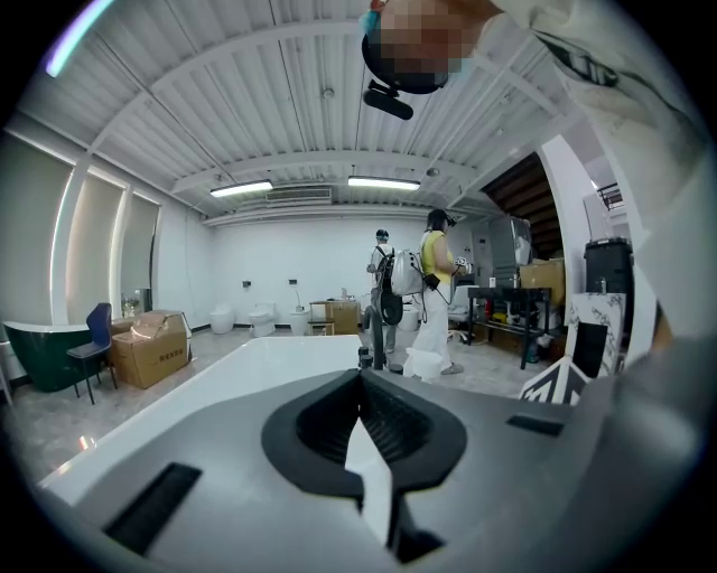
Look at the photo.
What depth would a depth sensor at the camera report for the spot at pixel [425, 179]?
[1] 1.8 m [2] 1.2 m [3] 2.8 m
3
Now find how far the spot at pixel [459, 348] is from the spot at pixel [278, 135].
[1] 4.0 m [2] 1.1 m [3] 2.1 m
1
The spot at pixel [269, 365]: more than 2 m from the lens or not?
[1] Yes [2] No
2
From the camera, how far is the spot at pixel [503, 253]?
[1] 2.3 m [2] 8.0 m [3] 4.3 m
1
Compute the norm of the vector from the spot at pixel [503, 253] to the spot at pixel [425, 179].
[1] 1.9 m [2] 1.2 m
1
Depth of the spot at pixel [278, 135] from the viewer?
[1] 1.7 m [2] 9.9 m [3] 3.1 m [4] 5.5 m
1
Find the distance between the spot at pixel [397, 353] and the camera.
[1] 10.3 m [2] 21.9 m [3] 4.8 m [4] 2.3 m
4
